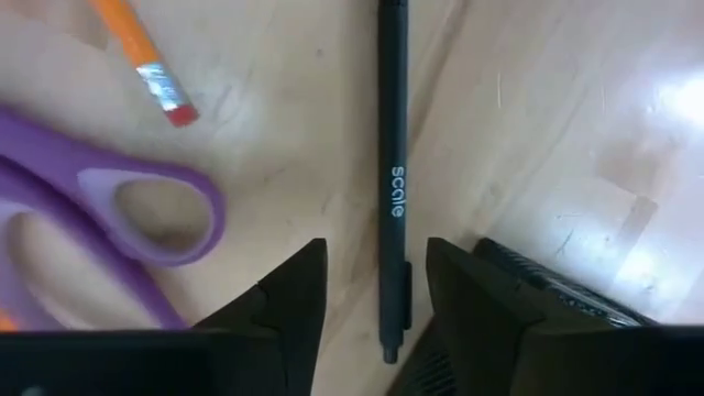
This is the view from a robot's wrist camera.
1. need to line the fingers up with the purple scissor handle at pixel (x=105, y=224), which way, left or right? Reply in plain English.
Aligning the TCP with the purple scissor handle at pixel (x=105, y=224) requires a shift to the left.
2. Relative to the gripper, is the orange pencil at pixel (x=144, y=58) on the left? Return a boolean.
True
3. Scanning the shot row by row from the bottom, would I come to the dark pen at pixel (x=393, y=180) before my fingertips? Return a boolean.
False.
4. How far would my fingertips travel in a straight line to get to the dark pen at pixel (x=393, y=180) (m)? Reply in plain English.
The dark pen at pixel (x=393, y=180) sits 0.030 m from the gripper's fingertips.
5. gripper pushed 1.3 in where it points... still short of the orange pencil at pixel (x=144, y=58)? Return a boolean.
False
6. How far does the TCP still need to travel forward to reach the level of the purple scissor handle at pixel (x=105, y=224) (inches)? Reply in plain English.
To be level with the purple scissor handle at pixel (x=105, y=224), the gripper must still advance 0.4 in.
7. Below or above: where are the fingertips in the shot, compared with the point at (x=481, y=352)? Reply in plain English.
In the shot, the fingertips are above the point at (x=481, y=352).
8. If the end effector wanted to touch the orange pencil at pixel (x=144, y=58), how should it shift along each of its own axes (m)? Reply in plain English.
The hand-frame displacement from the fingertips to the orange pencil at pixel (x=144, y=58) is 0.073 m left, 0.058 m up and 0.021 m forward.
